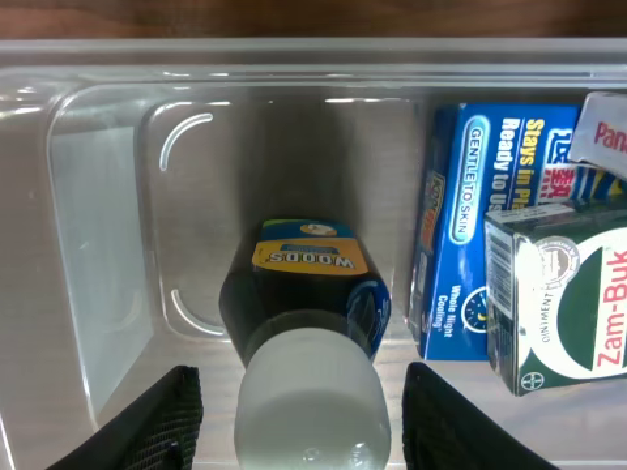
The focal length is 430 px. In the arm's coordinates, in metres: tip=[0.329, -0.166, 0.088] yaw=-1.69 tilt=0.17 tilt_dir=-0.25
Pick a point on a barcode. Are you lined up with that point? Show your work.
Barcode: at (500, 242)
Going straight down, the gripper lands at: (287, 386)
Gap right in the image ≈ 0.071 m
Gap up in the image ≈ 0.018 m
Image right, in the arm's axes = (cos(yaw), sin(yaw)) = (cos(-1.69), sin(-1.69)) = (-0.119, -0.993)
Image up, in the arm's axes = (-sin(yaw), cos(yaw)) = (0.993, -0.119)
Move = gap right × image right + gap up × image up = 0.071 × (-0.119, -0.993) + 0.018 × (0.993, -0.119) = (0.009, -0.073) m
Target = tip + move = (0.329, -0.166) + (0.009, -0.073) = (0.338, -0.239) m
Distance to move = √(0.009² + (-0.073)²) = 0.074 m
Lined up (within 0.02 m)? 0.074 ≥ 0.02, so no
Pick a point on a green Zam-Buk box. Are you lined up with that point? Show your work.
Green Zam-Buk box: at (596, 265)
Going straight down, the gripper lands at: (287, 386)
Gap right in the image ≈ 0.096 m
Gap up in the image ≈ 0.014 m
Image right, in the arm's axes = (cos(yaw), sin(yaw)) = (cos(-1.69), sin(-1.69)) = (-0.119, -0.993)
Image up, in the arm's axes = (-sin(yaw), cos(yaw)) = (0.993, -0.119)
Move = gap right × image right + gap up × image up = 0.096 × (-0.119, -0.993) + 0.014 × (0.993, -0.119) = (0.002, -0.097) m
Target = tip + move = (0.329, -0.166) + (0.002, -0.097) = (0.331, -0.263) m
Distance to move = √(0.002² + (-0.097)²) = 0.097 m
Lined up (within 0.02 m)? 0.097 ≥ 0.02, so no
